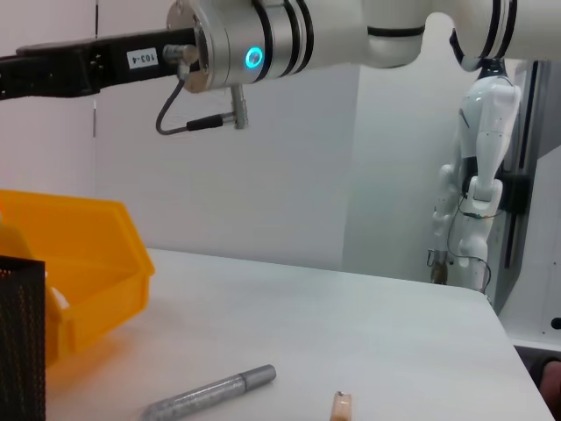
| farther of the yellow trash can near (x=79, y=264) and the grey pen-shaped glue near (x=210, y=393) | The yellow trash can. |
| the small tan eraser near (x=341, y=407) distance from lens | 35 centimetres. |
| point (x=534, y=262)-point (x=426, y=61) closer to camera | Point (x=534, y=262). |
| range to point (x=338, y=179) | 79 centimetres. |
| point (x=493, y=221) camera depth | 179 centimetres. |
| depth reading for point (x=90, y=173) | 85 centimetres. |
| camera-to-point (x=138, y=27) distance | 82 centimetres. |
